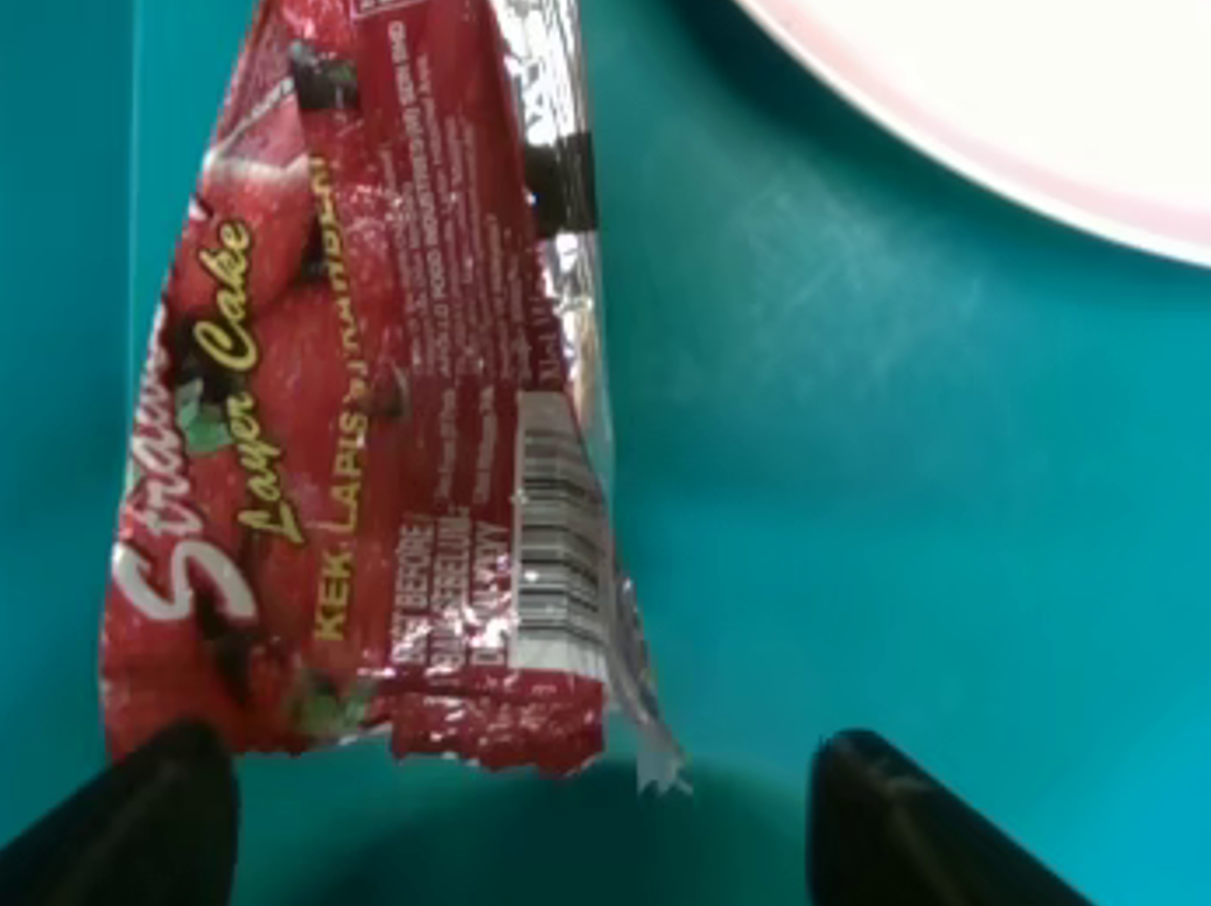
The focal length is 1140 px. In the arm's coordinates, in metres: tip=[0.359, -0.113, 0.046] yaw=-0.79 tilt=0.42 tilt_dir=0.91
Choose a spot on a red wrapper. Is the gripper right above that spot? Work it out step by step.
Red wrapper: at (372, 585)
Spot straight below the gripper: (537, 654)
Error right in the picture: about -0.020 m
Error up in the picture: about 0.007 m
Picture right, in the arm's axes = (cos(yaw), sin(yaw)) = (cos(-0.79), sin(-0.79)) = (0.704, -0.710)
Picture up, in the arm's axes = (-sin(yaw), cos(yaw)) = (0.710, 0.704)
Move = error right * picture right + error up * picture up = -0.020 * (0.704, -0.710) + 0.007 * (0.710, 0.704) = (-0.009, 0.019) m
Target = tip + move = (0.359, -0.113) + (-0.009, 0.019) = (0.350, -0.094) m
Length of the move = sqrt((-0.009)^2 + 0.019^2) = 0.021 m
Lined up (within 0.02 m)? 0.021 >= 0.02, so no
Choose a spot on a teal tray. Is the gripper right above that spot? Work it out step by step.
Teal tray: at (1104, 515)
Spot straight below the gripper: (537, 654)
Error right in the picture: about 0.069 m
Error up in the picture: about 0.016 m
Picture right, in the arm's axes = (cos(yaw), sin(yaw)) = (cos(-0.79), sin(-0.79)) = (0.704, -0.710)
Picture up, in the arm's axes = (-sin(yaw), cos(yaw)) = (0.710, 0.704)
Move = error right * picture right + error up * picture up = 0.069 * (0.704, -0.710) + 0.016 * (0.710, 0.704) = (0.060, -0.038) m
Target = tip + move = (0.359, -0.113) + (0.060, -0.038) = (0.419, -0.151) m
Length of the move = sqrt(0.060^2 + (-0.038)^2) = 0.071 m
Lined up (within 0.02 m)? 0.071 >= 0.02, so no
